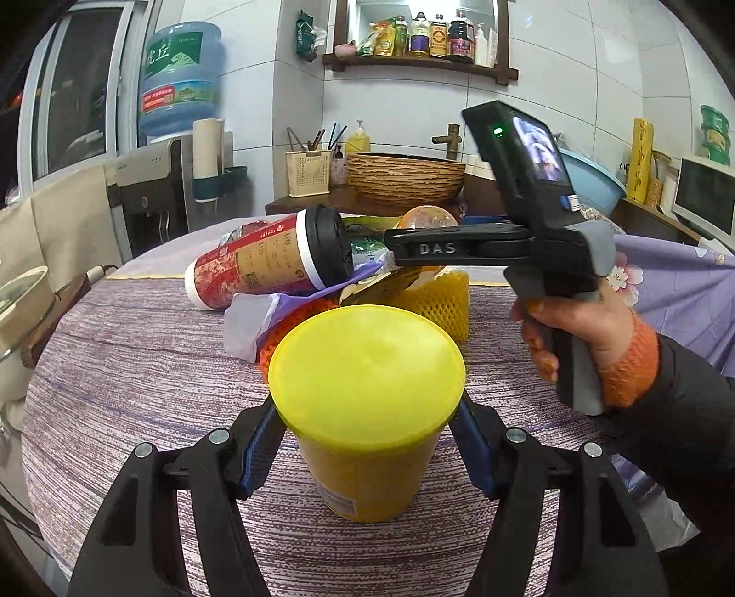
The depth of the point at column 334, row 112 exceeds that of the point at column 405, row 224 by 734 mm.
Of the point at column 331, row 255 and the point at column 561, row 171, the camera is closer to the point at column 561, row 171.
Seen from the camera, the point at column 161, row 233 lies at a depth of 663 mm.
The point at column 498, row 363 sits 259 mm from the camera.
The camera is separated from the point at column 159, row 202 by 592 mm.
